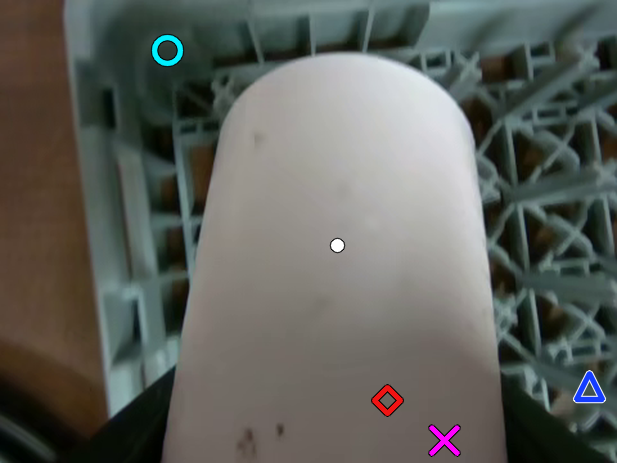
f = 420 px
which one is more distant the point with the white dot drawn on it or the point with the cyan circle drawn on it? point with the cyan circle drawn on it
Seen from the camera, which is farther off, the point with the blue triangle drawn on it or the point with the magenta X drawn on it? point with the blue triangle drawn on it
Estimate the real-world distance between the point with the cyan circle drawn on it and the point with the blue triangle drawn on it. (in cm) 30.7
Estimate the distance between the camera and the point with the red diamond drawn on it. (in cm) 6.9
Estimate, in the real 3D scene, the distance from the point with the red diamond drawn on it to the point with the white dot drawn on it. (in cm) 2.8
